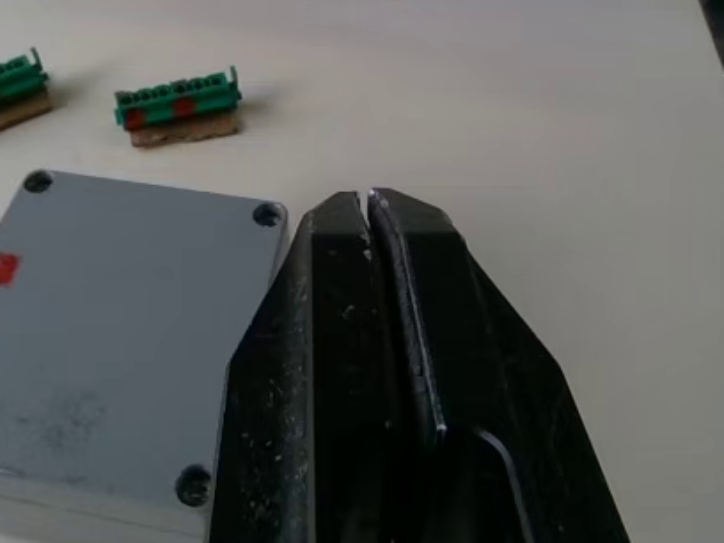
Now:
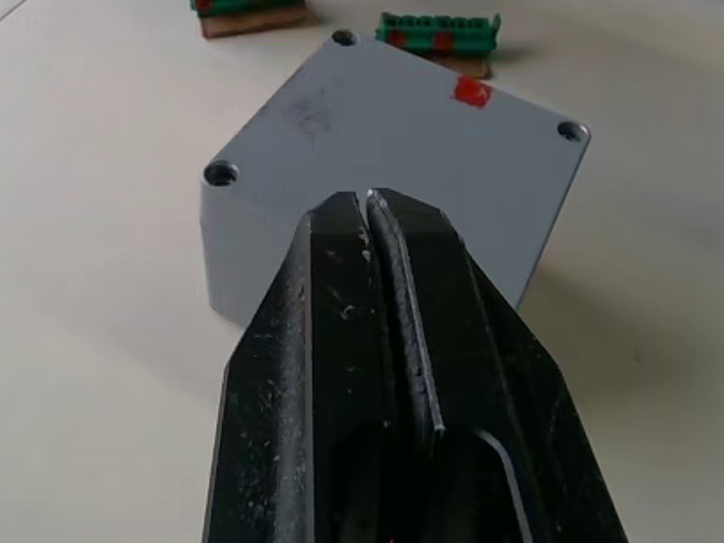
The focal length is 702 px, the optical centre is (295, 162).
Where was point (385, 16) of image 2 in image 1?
[119, 96]
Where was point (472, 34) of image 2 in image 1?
[212, 92]
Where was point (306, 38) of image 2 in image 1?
[49, 132]
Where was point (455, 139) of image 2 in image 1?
[147, 248]
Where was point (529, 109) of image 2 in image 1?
[225, 192]
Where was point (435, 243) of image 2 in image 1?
on the gripper
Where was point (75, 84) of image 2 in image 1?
out of view
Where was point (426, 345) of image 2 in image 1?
on the gripper
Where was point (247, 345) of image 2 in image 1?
on the gripper
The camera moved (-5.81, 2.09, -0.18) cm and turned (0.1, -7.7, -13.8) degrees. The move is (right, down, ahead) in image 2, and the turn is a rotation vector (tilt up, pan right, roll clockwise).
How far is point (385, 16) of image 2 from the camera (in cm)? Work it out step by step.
Match in image 1: (119, 96)
Lens distortion: small
Without the rotation = (119, 96) rotated by (-0.1, 7.7, 13.8) degrees = (236, 71)
Parallax in x = 236 - 385 = -149 px
Pixels from centre = 236 - 295 = -59 px
Depth = (focal length * move right - pixels from centre * move ahead) / parallax = (702 * (-5.81) - (-59) * (-0.18)) / (-149) = (-4078.62 - 10.62) / (-149) = -4089.24 / (-149) = 27.4 cm
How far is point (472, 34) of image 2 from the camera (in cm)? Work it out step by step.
Match in image 1: (212, 92)
Lens distortion: small
Without the rotation = (212, 92) rotated by (-0.1, 7.7, 13.8) degrees = (325, 87)
Parallax in x = 325 - 472 = -147 px
Pixels from centre = 325 - 295 = 30 px
Depth = (focal length * move right - pixels from centre * move ahead) / parallax = (702 * (-5.81) - 30 * (-0.18)) / (-147) = (-4078.62 - (-5.4)) / (-147) = -4073.22 / (-147) = 27.7 cm
